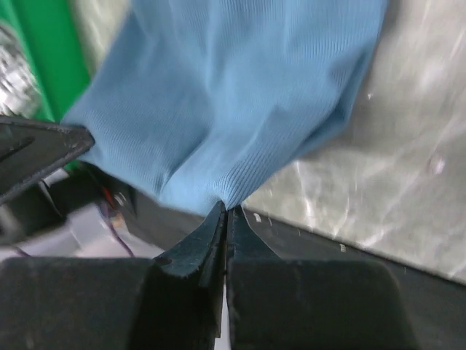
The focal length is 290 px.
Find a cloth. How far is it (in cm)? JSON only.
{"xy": [209, 92], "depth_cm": 21.3}
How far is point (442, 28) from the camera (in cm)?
13.3
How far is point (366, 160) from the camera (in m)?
0.181
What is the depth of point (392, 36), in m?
0.146
